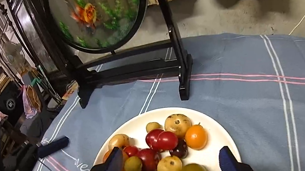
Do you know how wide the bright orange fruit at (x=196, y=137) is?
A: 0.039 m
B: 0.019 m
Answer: A
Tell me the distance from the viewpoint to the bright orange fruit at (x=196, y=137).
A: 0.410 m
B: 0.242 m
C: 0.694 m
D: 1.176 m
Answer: B
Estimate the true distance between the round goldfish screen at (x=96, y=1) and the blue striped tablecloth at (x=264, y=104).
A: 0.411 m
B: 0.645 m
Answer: A
